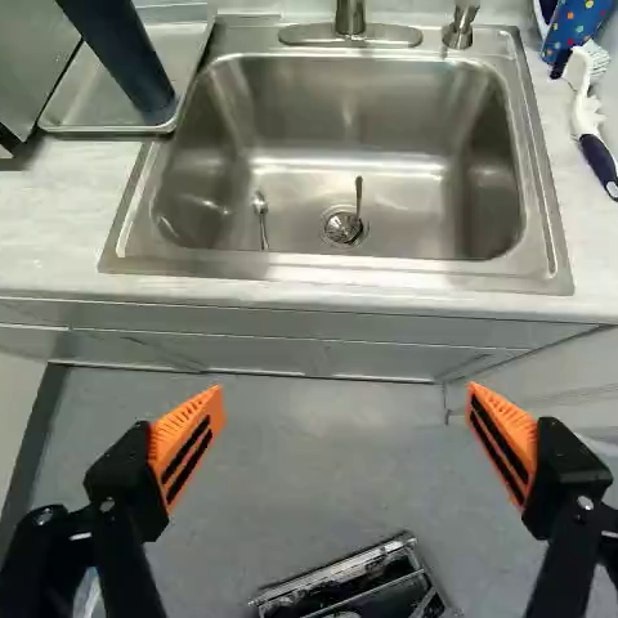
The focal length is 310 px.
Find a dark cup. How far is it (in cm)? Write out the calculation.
Pixel: (125, 58)
Opposite edges: (105, 65), (147, 33)
Apparent span = √((147 − 105)² + (65 − 33)²) = 53 px
True span ≈ 7.5 cm
Depth = focal length × true span / apparent span = 310 × 7.5 / 53 = 43.9 cm
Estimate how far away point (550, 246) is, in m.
0.412
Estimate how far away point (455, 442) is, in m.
1.143
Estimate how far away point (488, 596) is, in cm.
99.3
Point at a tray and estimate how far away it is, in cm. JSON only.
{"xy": [79, 101], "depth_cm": 51.8}
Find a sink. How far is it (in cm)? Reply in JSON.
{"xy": [344, 268], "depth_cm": 40.9}
